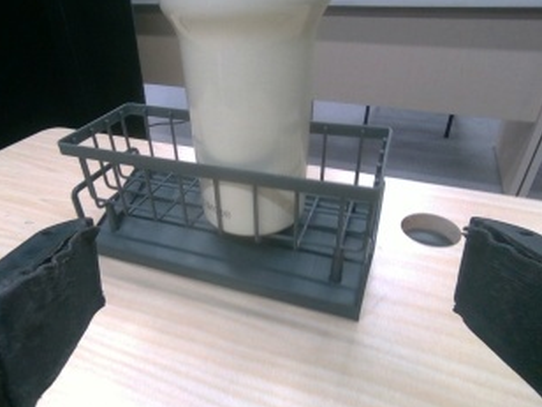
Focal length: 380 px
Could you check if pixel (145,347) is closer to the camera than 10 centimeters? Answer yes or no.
No
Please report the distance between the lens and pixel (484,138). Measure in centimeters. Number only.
212.0
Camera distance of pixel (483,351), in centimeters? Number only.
25.2
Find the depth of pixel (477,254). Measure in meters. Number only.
0.087
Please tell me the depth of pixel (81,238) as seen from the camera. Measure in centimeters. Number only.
7.9
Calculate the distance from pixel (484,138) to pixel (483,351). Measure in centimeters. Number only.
216.2
